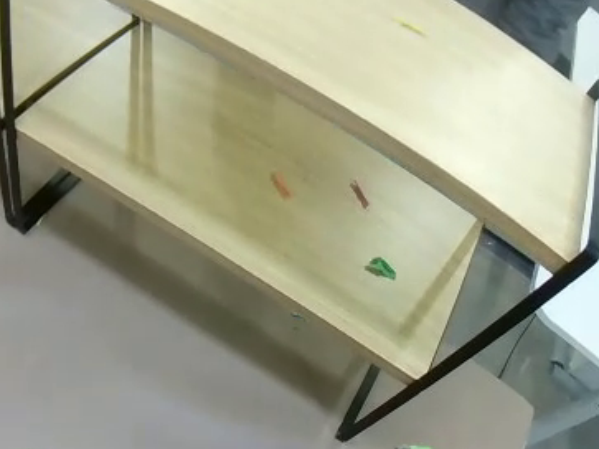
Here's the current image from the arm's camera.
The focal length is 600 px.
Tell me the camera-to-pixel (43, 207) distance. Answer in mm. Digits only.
604
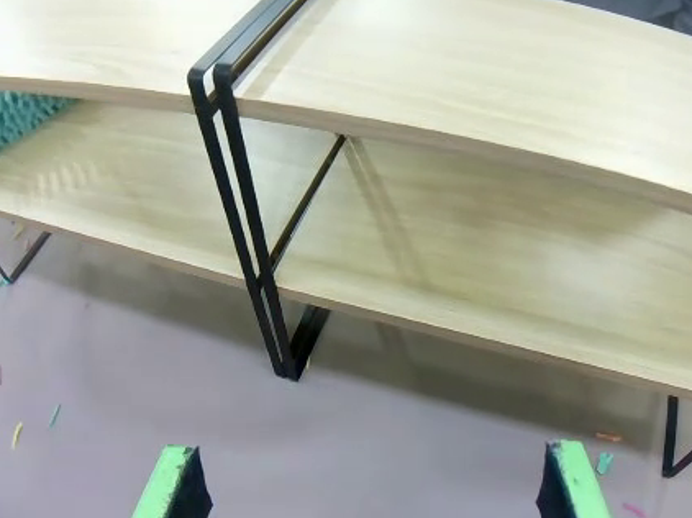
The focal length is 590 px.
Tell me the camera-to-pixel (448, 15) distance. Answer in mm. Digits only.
385
